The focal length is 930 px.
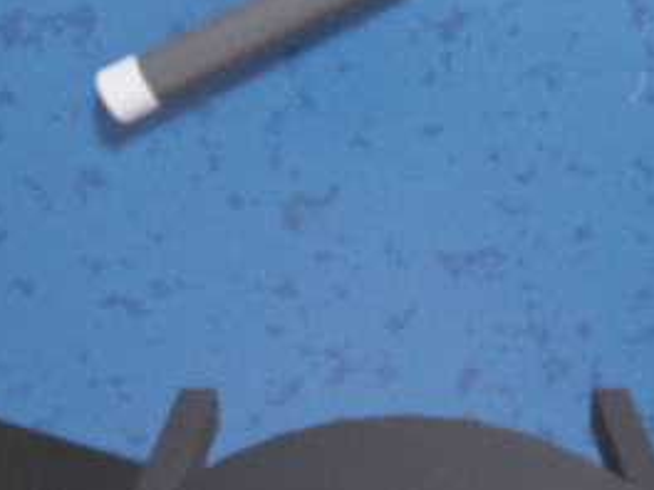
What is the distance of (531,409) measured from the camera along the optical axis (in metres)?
0.374

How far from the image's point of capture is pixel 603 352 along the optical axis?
366mm

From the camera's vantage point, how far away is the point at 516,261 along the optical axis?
1.155 feet

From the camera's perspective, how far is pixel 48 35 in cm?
32.0

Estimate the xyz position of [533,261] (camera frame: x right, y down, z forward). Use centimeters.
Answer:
(7.9, 0.6, 35.2)

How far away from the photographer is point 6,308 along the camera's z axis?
35.4 centimetres

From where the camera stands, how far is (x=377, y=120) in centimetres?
33.2

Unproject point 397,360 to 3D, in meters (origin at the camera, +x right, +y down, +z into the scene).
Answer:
(0.028, 0.044, 0.365)

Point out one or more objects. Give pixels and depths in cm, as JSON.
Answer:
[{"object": "marker", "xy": [278, 13], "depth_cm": 30.1}]

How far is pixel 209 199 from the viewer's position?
1.119ft

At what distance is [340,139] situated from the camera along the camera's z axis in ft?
1.097
